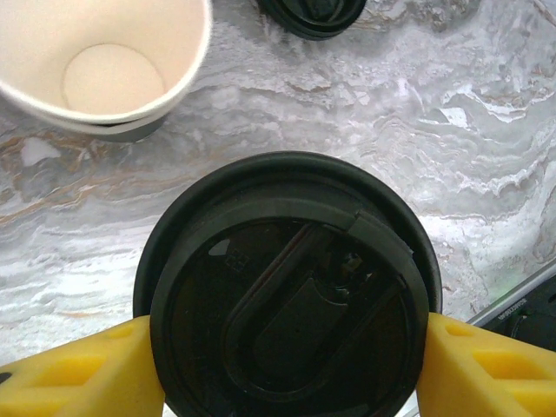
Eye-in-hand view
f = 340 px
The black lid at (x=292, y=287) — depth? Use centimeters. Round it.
8 cm

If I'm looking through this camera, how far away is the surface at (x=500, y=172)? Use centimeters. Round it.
37 cm

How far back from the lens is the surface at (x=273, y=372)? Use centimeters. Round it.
8 cm

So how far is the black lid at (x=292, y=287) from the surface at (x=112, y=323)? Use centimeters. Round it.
21 cm

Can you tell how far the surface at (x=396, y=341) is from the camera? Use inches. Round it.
3 in

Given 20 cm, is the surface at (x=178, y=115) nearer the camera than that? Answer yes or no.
No

